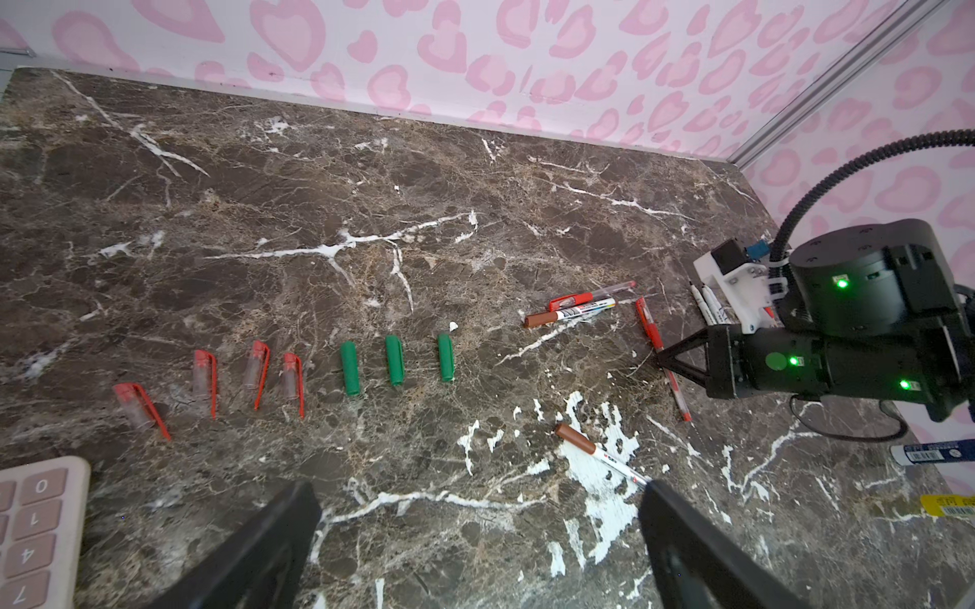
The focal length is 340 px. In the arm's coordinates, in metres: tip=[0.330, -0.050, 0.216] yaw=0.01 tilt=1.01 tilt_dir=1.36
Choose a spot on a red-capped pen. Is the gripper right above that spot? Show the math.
Red-capped pen: at (651, 331)
Spot straight below the gripper: (384, 508)
Error right in the picture ≈ 0.314 m
Error up in the picture ≈ 0.182 m
Picture right, in the arm's axes = (cos(yaw), sin(yaw)) = (cos(0.01), sin(0.01)) = (1.000, 0.010)
Picture up, in the arm's axes = (-sin(yaw), cos(yaw)) = (-0.010, 1.000)
Move = error right × picture right + error up × picture up = 0.314 × (1.000, 0.010) + 0.182 × (-0.010, 1.000) = (0.312, 0.185) m
New position = tip + move = (0.330, -0.050) + (0.312, 0.185) = (0.642, 0.135) m
Length of the move = √(0.312² + 0.185²) = 0.363 m
Lined up (within 0.02 m)? 0.363 ≥ 0.02, so no
